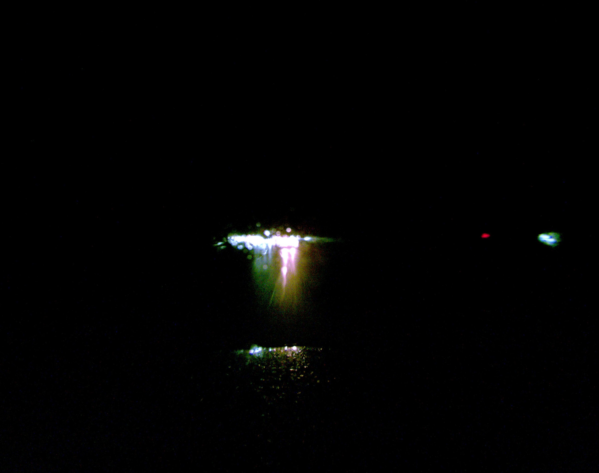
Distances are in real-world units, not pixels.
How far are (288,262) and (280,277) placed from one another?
16.6 ft

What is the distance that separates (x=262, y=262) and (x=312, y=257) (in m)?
3.89

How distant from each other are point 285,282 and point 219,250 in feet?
52.2

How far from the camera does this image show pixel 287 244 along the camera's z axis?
31200mm

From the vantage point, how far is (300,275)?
900 centimetres

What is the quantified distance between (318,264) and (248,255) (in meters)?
10.3

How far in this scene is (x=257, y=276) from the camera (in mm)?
9295

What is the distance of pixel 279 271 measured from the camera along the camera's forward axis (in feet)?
33.9

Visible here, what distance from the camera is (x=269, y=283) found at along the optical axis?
25.9 ft

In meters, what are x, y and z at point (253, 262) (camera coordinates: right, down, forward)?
(-3.36, 1.65, 15.01)

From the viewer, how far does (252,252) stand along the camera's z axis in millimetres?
24018

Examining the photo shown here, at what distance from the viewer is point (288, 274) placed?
9391mm

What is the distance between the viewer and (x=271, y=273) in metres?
9.83

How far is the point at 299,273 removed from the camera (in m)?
9.67

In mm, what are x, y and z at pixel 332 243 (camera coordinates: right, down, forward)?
(4993, 794, 33378)

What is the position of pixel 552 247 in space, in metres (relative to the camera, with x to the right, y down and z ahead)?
(20.52, 0.65, 17.11)

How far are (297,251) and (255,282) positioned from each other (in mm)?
14724
